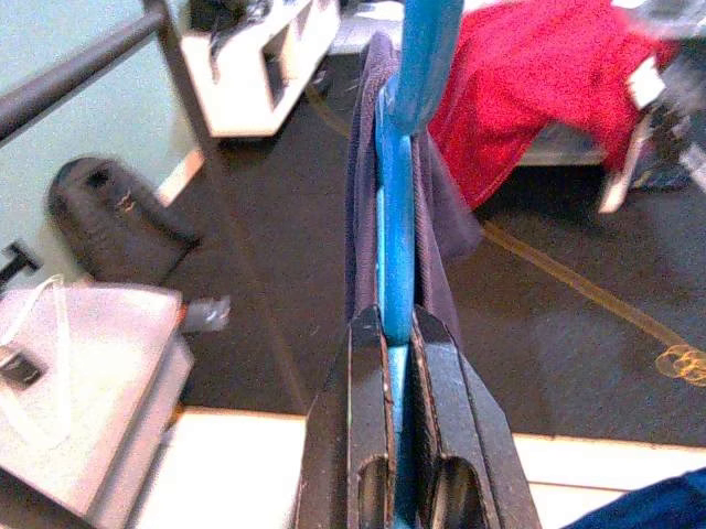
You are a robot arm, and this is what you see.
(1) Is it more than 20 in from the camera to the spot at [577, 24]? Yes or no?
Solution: Yes
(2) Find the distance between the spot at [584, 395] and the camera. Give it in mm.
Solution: Around 906 mm
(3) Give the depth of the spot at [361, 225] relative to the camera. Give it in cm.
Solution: Around 11 cm
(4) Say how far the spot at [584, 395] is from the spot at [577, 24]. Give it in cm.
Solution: Around 96 cm
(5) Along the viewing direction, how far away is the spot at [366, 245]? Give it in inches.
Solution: Around 4 in
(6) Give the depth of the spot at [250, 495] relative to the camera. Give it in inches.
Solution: Around 33 in
